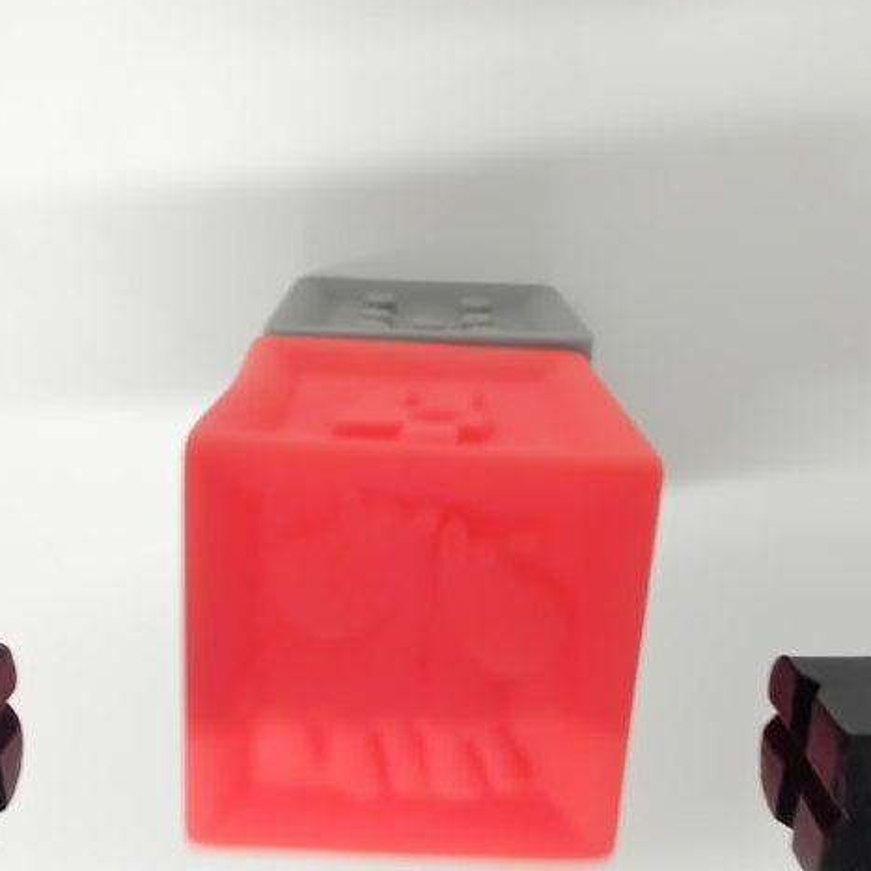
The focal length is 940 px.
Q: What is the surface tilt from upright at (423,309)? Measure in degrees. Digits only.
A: 8
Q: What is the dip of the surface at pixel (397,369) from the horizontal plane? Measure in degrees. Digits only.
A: 79
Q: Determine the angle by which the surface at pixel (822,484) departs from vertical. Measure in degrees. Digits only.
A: 90
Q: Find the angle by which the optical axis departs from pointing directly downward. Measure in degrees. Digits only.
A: 17
